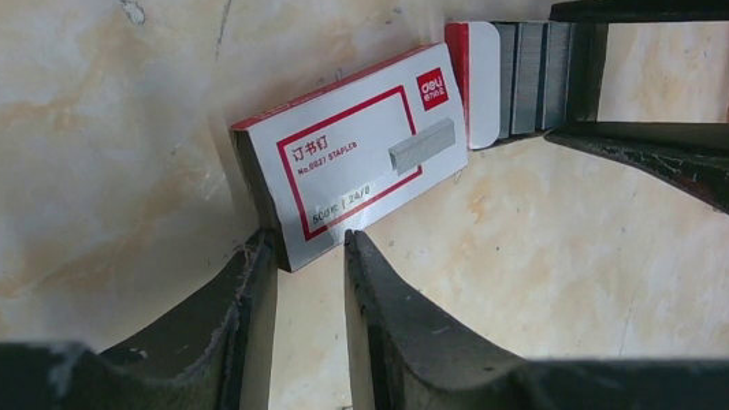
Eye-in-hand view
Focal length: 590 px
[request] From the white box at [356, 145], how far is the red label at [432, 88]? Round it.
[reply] 0.03 metres
